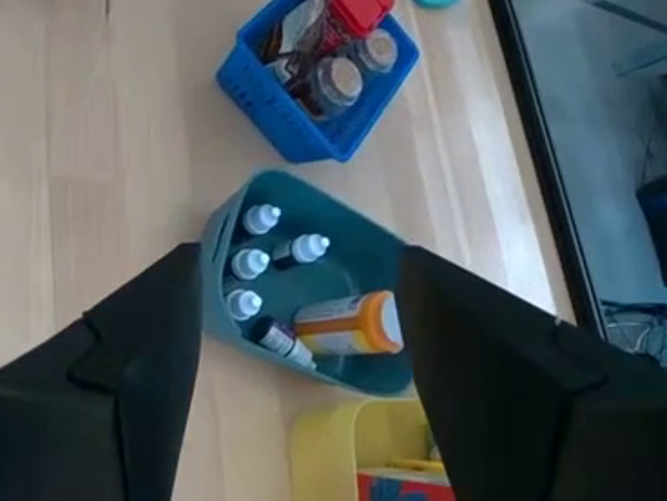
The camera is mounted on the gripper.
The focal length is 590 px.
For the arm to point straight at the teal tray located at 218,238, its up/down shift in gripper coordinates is 4.1 in down.
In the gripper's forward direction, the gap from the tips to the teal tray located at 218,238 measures 8.5 in.
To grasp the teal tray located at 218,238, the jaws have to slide left.
